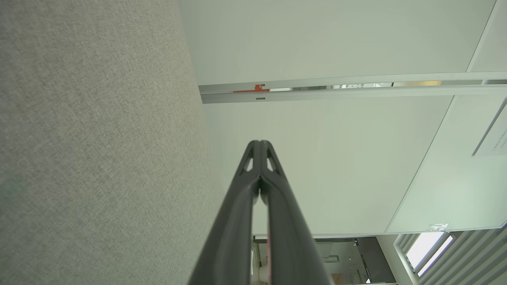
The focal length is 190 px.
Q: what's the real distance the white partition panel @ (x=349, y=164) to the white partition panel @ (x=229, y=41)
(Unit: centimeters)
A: That's roughly 74.5 cm.
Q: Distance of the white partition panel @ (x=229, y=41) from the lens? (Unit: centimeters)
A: Roughly 65.2 cm.
